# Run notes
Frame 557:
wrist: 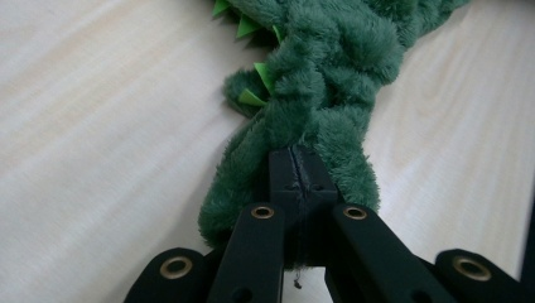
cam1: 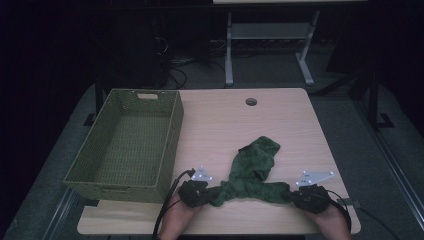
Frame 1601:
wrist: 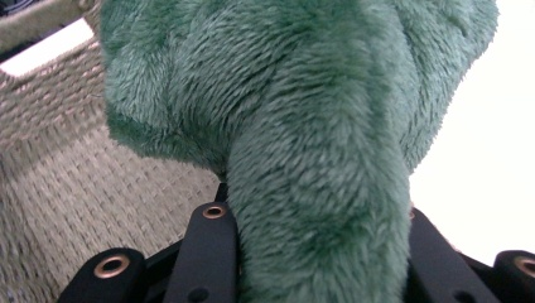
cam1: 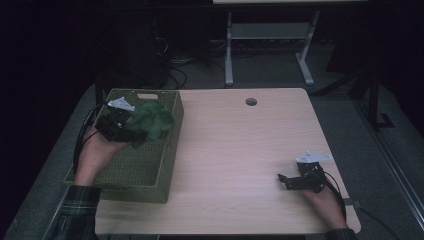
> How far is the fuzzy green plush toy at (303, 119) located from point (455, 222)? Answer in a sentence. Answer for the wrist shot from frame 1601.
It comes to 28 centimetres.
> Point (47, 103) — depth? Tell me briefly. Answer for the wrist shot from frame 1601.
Estimated at 28 centimetres.
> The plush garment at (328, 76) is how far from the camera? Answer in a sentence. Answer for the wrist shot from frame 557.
It's 10 centimetres away.
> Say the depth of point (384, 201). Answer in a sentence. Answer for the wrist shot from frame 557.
That's 12 centimetres.
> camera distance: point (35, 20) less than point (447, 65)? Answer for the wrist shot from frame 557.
yes
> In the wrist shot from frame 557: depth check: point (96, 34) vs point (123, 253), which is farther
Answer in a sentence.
Point (96, 34) is the farther one.
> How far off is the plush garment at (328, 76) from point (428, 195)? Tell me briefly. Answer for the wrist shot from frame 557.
8 centimetres or so.
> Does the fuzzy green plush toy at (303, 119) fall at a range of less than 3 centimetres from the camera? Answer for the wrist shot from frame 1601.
no
